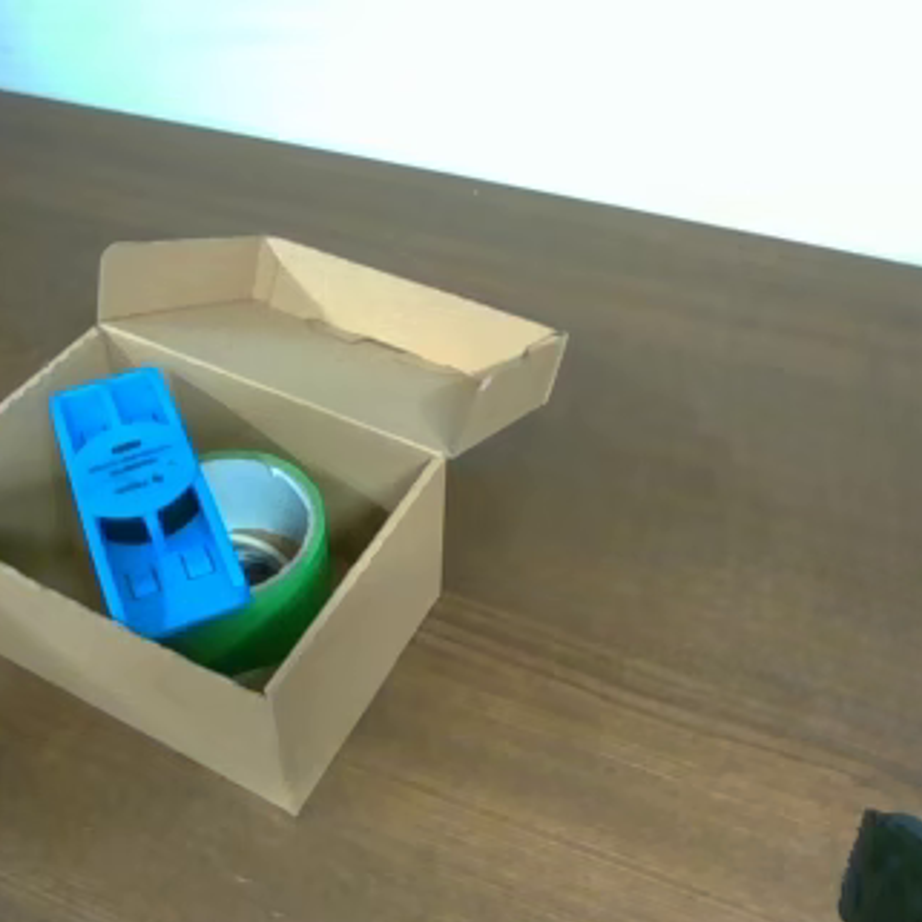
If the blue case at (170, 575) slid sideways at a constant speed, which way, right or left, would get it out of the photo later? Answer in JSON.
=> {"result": "right"}
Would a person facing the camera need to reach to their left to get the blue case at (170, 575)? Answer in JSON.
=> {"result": "no"}
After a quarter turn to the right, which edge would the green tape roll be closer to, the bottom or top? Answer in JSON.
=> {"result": "top"}
